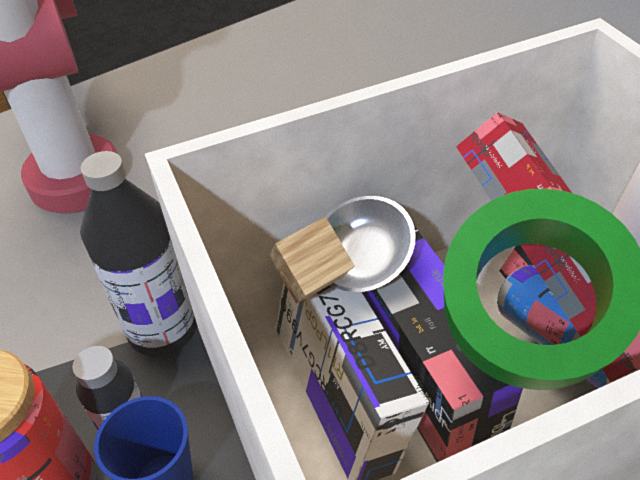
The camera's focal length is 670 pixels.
- Need depth of the spot at (439, 175) from the camera. [cm]
- 61.4 centimetres, roughly.
- From the cube seen at (310, 259), how far is the box seen at (352, 379) in cm?
- approx 9.2 centimetres
- Which of the two, the spot at (90, 116) or the box seen at (352, 379), is further from the camera?
- I'd go with the spot at (90, 116).
- From where this photo was taken, how far away is the bottle seen at (135, 259) in cm?
- The bottle seen at (135, 259) sits about 53.0 centimetres away.
- What depth would a depth sensor at the camera report for the cube seen at (310, 259) in cm?
- I'd estimate 48.7 centimetres.
- How far does the spot at (94, 142) lie from the point of view of this shot in cm?
- 79.4 centimetres or so.
- What's the distance from my viewpoint to the spot at (329, 296) in cm?
- 53.3 centimetres from the camera.
- How far is the spot at (94, 142) located from the bottle seen at (135, 259) in cm?
- My estimate is 31.8 centimetres.
